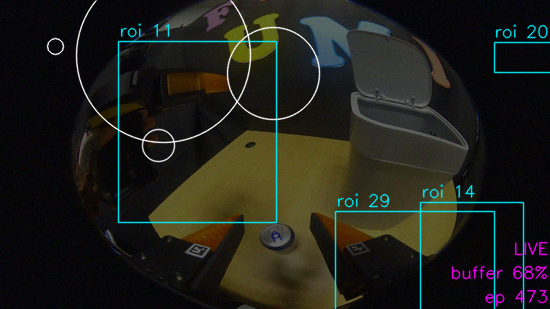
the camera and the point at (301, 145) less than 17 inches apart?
nope

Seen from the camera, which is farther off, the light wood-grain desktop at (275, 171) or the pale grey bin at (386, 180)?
light wood-grain desktop

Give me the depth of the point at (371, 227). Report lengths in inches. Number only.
10.3

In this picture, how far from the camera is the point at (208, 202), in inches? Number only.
17.0

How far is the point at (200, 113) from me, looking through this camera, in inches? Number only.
28.4

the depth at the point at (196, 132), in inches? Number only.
31.7

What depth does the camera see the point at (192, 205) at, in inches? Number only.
16.9

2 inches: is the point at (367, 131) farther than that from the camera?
yep

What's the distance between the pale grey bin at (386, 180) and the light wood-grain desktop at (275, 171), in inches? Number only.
15.0

